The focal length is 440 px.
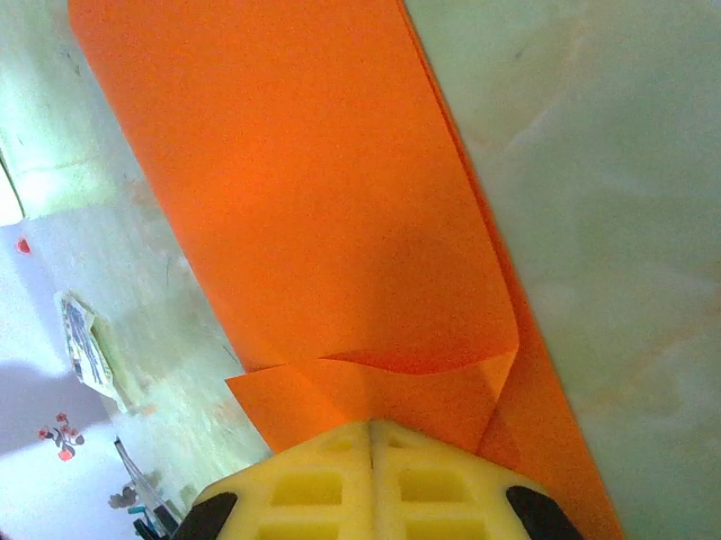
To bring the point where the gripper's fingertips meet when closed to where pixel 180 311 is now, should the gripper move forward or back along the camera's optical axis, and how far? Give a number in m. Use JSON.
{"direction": "forward", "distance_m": 0.074}

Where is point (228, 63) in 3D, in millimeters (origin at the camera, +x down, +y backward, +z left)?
(-41, -86, 27)

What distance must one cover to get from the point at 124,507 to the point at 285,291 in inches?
30.55

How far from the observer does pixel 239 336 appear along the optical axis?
0.132 m

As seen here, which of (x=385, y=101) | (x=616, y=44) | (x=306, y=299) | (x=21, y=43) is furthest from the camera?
(x=21, y=43)

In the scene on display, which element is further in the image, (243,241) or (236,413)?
(236,413)

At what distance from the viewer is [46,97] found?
0.200m

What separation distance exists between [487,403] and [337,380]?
1.54 inches

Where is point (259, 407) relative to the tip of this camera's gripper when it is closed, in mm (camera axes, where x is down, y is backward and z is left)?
(6, -42, 34)

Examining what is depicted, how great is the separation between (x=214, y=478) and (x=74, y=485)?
1.873 ft

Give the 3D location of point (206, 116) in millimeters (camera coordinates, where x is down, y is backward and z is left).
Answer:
(-35, -99, 36)

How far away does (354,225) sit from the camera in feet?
0.250

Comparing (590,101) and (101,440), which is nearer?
(590,101)

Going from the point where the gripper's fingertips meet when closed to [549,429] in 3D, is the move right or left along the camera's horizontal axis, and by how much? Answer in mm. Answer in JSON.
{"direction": "right", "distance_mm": 24}

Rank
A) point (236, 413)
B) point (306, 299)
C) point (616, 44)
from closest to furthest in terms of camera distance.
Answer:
point (616, 44), point (306, 299), point (236, 413)

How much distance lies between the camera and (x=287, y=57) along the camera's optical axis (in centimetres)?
7.2

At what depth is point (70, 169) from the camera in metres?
0.216

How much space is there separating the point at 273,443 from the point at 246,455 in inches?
1.86

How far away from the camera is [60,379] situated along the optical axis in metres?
0.628

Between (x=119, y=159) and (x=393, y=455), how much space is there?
142mm

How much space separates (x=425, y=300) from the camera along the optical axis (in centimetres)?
7.0

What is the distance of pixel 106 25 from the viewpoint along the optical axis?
0.396ft

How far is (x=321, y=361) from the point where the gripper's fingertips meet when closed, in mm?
21

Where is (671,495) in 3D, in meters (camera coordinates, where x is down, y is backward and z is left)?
(0.027, -0.052, -0.037)

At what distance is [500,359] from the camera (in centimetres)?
6.3

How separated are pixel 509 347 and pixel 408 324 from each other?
19 mm

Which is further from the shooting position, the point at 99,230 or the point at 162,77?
the point at 99,230
